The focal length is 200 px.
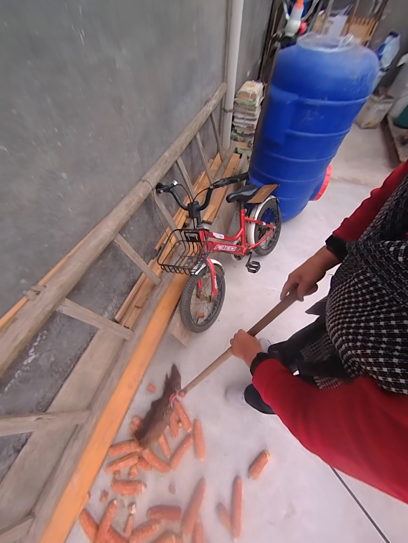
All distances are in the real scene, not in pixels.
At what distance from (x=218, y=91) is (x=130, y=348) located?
1793 mm

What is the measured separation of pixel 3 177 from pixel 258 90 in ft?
7.934

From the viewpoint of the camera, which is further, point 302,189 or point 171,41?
point 302,189

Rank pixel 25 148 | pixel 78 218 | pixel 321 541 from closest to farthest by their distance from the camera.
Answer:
pixel 25 148, pixel 78 218, pixel 321 541

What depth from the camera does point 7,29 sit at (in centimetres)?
35.5

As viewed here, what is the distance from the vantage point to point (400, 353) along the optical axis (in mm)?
158

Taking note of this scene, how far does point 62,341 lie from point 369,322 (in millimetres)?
910

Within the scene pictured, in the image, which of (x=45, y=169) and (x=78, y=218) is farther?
(x=78, y=218)

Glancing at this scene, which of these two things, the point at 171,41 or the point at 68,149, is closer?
the point at 68,149

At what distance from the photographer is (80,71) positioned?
1.667 feet

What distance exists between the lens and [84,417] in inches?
29.08

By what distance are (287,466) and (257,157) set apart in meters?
1.656

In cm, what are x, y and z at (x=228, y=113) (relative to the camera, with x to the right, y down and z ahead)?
(21.6, -141.6, 174.0)

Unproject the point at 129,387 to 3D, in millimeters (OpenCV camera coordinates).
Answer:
(-330, 516, 864)

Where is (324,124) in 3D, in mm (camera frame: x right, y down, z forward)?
(650, -794, 1049)

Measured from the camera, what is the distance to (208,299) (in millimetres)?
1073

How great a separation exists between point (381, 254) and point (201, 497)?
3.965 feet

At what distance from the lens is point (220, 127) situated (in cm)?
182.9

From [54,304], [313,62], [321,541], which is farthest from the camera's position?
[313,62]

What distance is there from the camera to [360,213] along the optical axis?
416mm

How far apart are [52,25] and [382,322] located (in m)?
0.796

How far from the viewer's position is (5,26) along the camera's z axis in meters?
0.353

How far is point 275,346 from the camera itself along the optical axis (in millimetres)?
1030
